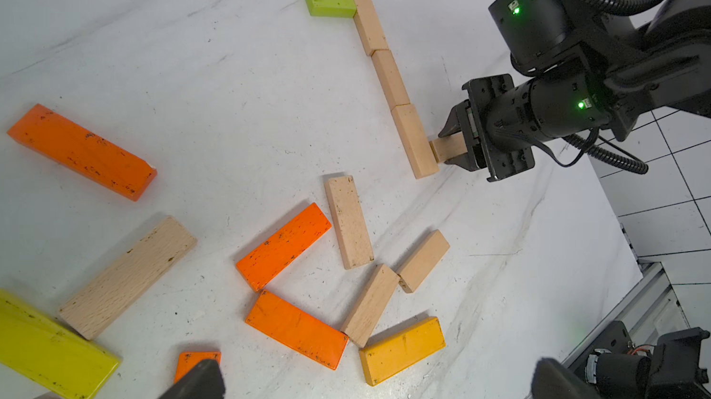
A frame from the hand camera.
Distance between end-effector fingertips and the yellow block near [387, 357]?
roughly 9.2 inches
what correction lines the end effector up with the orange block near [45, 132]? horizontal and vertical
9.4 inches to the left and 0.7 inches up
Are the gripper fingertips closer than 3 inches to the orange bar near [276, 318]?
no
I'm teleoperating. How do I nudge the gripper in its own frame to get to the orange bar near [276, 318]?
3.0 inches to the left, 4.9 inches down and 5.3 inches forward
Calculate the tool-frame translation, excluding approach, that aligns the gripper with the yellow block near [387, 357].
0.8 inches to the right and 7.2 inches down
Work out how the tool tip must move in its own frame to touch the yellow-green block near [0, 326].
9.1 inches to the left, 2.9 inches down and 3.2 inches forward
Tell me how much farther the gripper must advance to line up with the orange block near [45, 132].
roughly 6.6 inches
